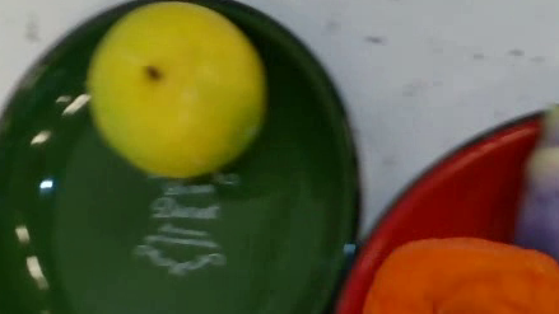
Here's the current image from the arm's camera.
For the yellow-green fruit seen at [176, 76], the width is 0.084 m.
